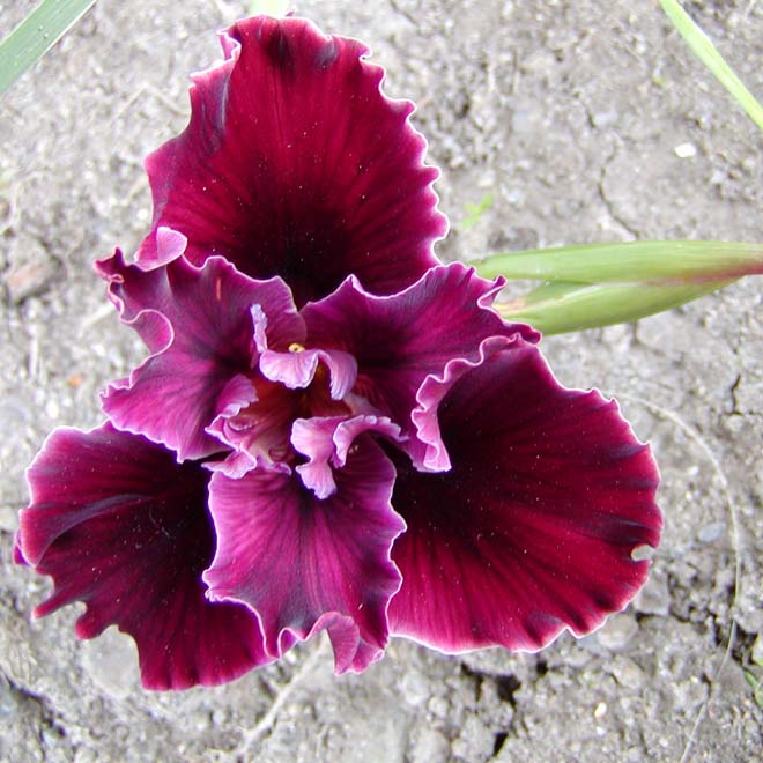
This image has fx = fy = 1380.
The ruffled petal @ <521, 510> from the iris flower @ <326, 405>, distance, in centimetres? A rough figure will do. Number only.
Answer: 4
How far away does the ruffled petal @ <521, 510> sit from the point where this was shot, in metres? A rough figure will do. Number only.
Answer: 0.22
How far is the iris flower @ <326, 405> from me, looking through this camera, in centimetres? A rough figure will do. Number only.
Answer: 22
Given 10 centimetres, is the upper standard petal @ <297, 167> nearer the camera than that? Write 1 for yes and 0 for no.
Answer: 0
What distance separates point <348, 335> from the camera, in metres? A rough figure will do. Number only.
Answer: 0.21
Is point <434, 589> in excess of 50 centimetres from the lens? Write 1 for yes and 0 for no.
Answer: 0
